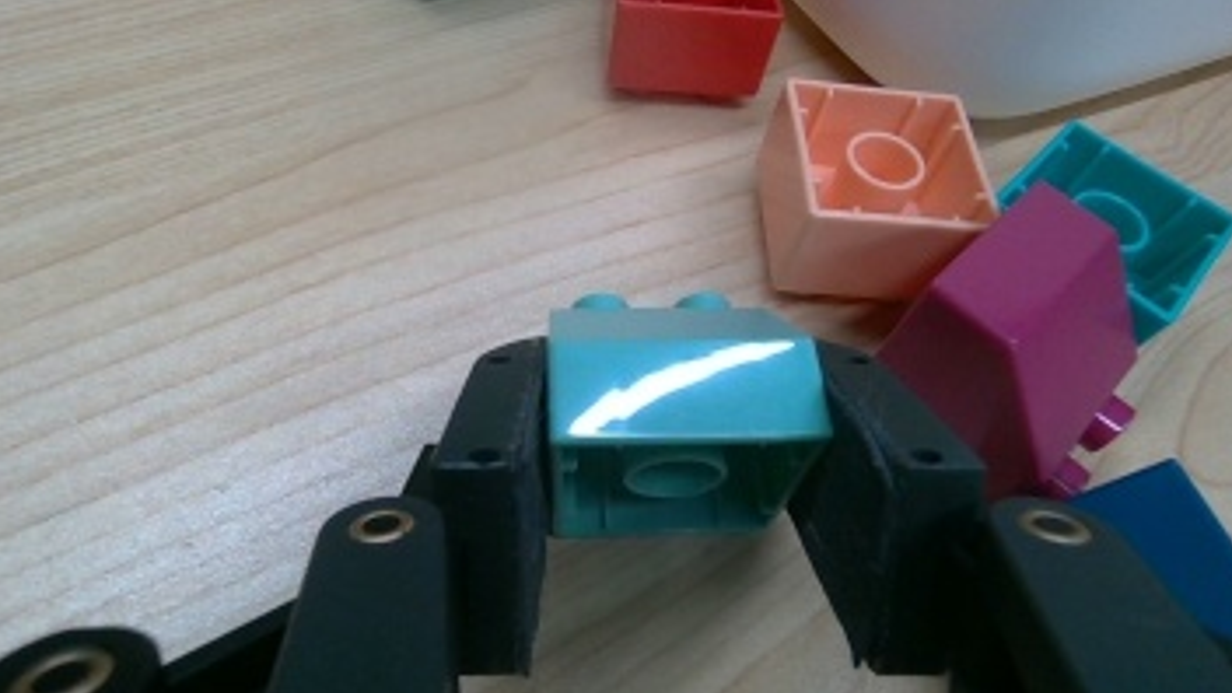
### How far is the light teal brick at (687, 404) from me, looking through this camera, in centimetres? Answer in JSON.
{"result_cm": 8.0}

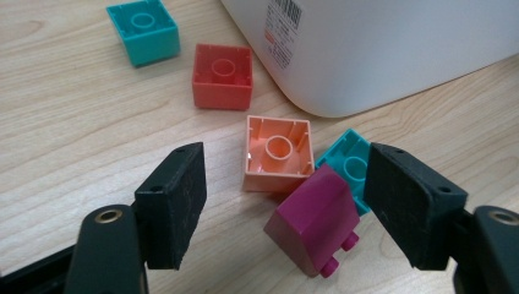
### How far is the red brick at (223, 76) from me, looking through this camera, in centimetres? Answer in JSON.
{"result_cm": 14.4}

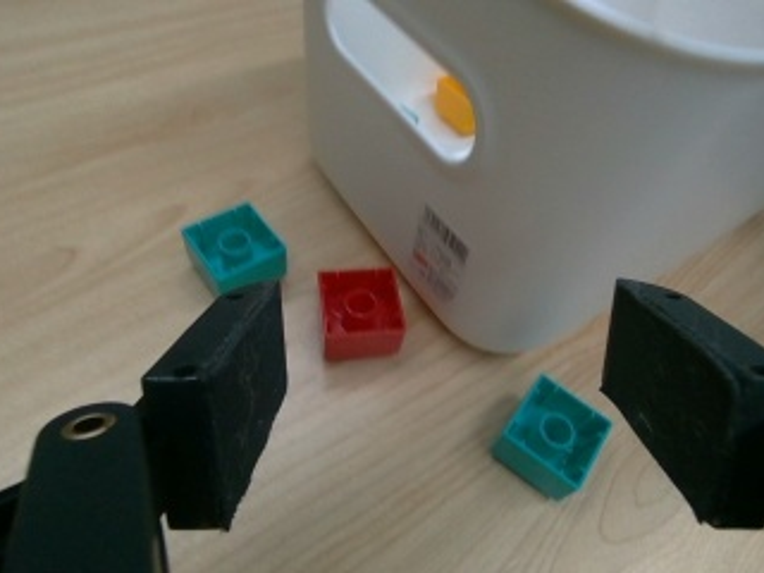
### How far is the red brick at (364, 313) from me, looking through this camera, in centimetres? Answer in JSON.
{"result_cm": 21.5}

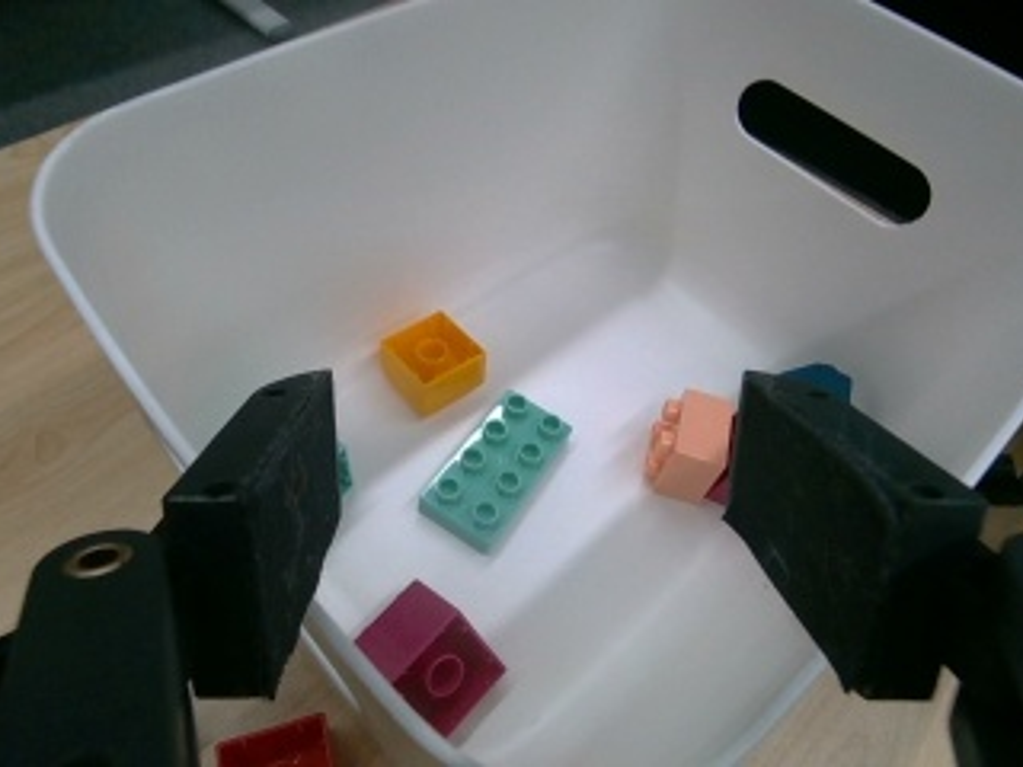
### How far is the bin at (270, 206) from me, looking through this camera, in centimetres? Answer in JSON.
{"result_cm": 20.8}

